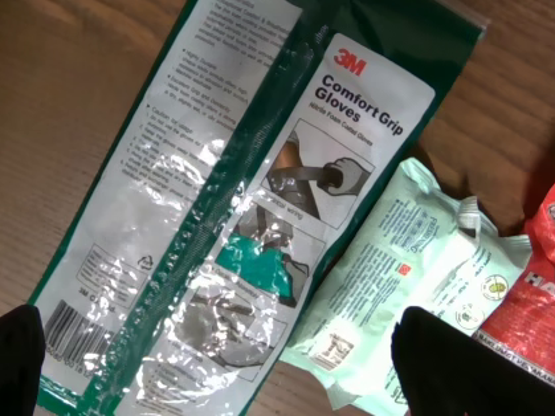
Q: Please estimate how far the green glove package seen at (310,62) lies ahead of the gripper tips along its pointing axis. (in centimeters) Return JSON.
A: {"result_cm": 14.4}
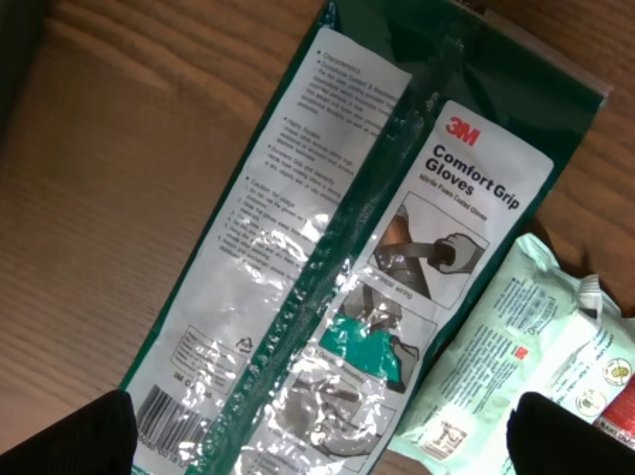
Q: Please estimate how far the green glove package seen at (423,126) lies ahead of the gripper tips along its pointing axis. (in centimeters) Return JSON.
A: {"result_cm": 14.5}
